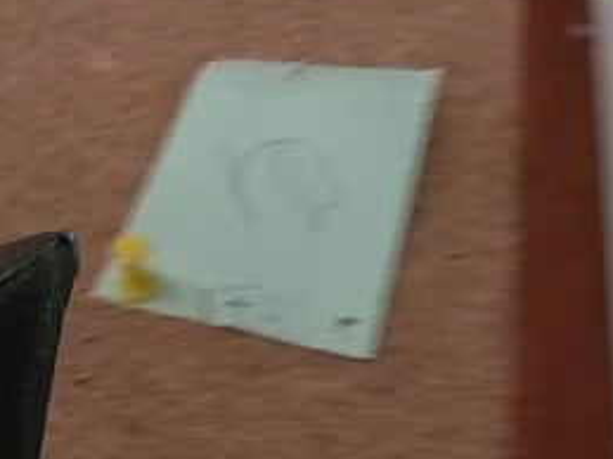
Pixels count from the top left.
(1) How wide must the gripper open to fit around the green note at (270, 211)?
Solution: 2.0 inches.
